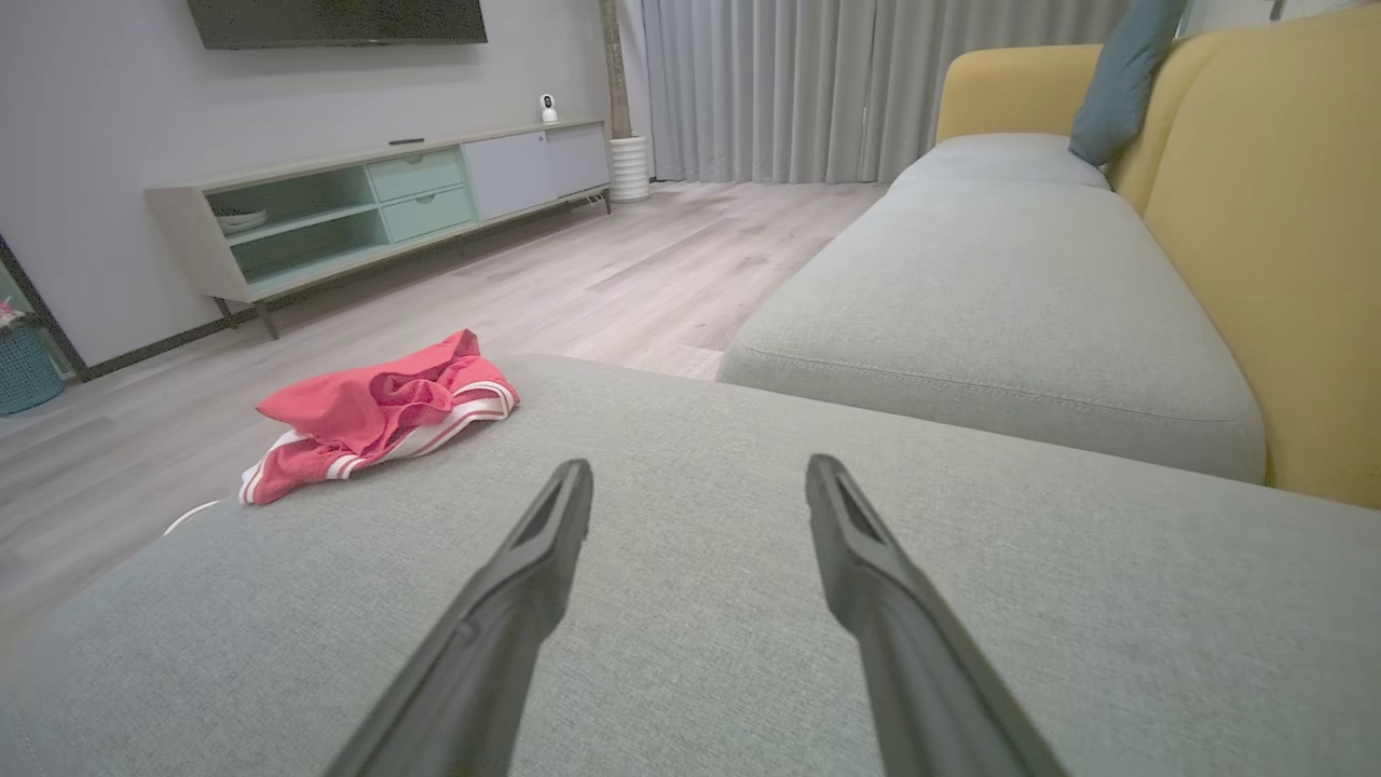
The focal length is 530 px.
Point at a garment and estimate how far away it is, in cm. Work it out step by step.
Location: (379, 414)
Endpoints: (271, 446), (502, 374)
Size in pixels = sqrt((502 - 271)**2 + (446 - 374)**2) = 242 px
Real size ~ 21.4 cm
Distance from the camera = focal length * real size / size in pixels = 530 * 21.4 / 242 = 46.9 cm
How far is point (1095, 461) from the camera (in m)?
0.367
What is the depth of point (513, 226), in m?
3.079
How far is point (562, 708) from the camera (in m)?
0.241
